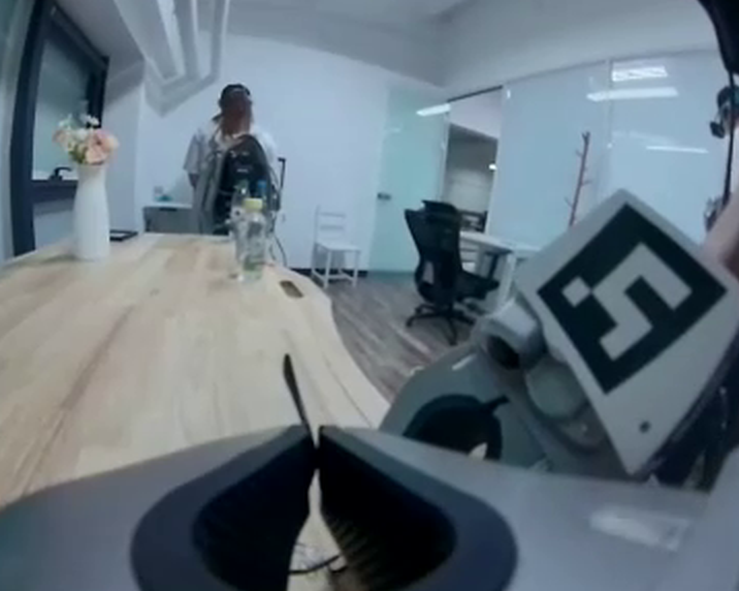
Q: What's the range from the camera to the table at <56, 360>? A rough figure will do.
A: ~0.2 m
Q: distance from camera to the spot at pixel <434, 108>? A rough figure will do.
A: ~3.6 m
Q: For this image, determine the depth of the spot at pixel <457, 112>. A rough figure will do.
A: ~3.7 m
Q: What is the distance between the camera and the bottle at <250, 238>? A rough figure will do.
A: ~0.6 m
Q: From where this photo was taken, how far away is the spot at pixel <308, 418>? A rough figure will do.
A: ~0.3 m
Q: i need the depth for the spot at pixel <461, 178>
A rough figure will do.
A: ~3.9 m
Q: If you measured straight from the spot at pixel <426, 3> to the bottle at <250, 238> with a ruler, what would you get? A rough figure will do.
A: ~4.2 m
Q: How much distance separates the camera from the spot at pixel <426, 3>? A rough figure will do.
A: ~2.9 m
